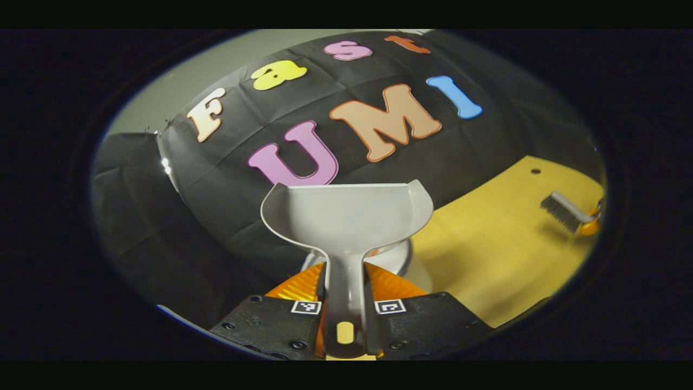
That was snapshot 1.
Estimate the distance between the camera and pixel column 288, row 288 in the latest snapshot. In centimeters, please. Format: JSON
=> {"answer_cm": 8.9}
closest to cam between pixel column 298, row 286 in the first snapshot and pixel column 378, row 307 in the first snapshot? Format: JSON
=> {"answer": "pixel column 378, row 307 in the first snapshot"}
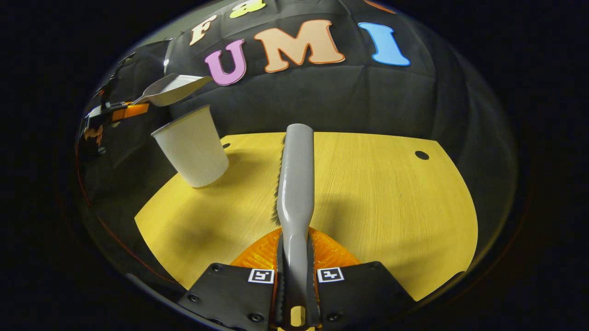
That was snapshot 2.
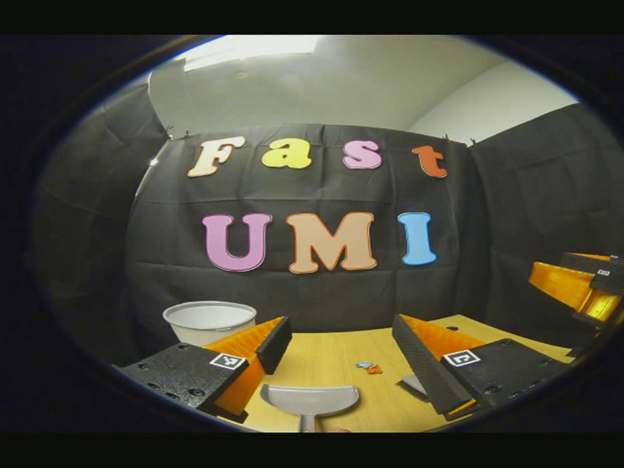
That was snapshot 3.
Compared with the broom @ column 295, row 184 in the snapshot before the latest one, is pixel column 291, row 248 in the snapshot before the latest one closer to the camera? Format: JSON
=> {"answer": true}
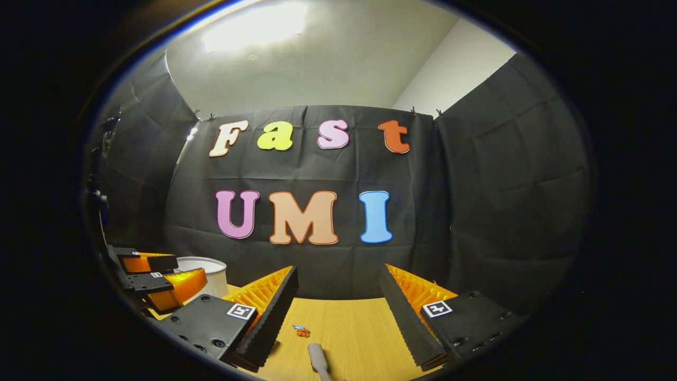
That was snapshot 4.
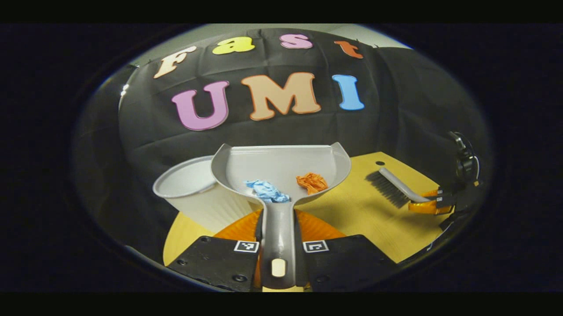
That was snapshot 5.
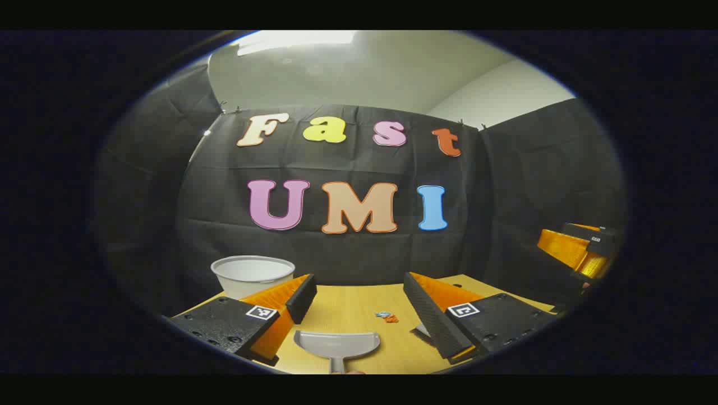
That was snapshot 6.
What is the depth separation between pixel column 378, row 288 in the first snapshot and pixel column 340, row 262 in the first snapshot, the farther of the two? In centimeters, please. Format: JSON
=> {"answer_cm": 4.2}
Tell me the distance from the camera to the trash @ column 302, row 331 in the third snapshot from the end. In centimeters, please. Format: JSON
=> {"answer_cm": 41.7}
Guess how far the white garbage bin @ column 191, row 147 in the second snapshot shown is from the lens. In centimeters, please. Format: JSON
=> {"answer_cm": 31.9}
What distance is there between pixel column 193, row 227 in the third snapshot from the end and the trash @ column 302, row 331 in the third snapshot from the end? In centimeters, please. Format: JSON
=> {"answer_cm": 93.1}
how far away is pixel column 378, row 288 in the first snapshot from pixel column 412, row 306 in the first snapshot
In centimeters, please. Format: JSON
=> {"answer_cm": 3.2}
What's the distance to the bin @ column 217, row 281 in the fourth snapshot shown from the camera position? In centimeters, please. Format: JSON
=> {"answer_cm": 42.7}
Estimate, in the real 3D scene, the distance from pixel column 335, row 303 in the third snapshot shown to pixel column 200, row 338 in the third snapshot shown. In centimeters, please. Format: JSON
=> {"answer_cm": 61.1}
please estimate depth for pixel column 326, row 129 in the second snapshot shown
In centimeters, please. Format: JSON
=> {"answer_cm": 57.0}
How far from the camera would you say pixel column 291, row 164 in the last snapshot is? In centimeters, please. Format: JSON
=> {"answer_cm": 81.6}
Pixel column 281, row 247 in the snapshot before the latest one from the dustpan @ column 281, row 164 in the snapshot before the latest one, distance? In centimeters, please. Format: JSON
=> {"answer_cm": 15.4}
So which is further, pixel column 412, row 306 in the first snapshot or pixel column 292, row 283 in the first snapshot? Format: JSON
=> {"answer": "pixel column 292, row 283 in the first snapshot"}
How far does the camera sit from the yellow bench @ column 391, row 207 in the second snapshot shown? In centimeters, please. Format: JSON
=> {"answer_cm": 24.4}
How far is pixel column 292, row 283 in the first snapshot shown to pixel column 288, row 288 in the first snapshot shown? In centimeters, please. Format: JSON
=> {"answer_cm": 0.7}
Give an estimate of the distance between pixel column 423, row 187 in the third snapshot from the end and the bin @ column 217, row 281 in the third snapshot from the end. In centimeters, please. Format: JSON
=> {"answer_cm": 109.7}
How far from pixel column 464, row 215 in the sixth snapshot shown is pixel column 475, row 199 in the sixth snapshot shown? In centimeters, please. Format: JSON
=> {"answer_cm": 14.8}
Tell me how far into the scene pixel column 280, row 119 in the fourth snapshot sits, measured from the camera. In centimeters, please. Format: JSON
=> {"answer_cm": 102.0}
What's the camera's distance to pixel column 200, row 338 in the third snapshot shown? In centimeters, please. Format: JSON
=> {"answer_cm": 34.2}
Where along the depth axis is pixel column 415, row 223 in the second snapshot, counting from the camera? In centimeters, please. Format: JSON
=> {"answer_cm": 19.9}
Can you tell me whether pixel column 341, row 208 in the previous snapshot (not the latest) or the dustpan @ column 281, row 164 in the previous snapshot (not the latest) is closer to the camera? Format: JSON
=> {"answer": "dustpan @ column 281, row 164 in the previous snapshot (not the latest)"}
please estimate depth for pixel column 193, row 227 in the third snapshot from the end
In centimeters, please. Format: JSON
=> {"answer_cm": 81.3}
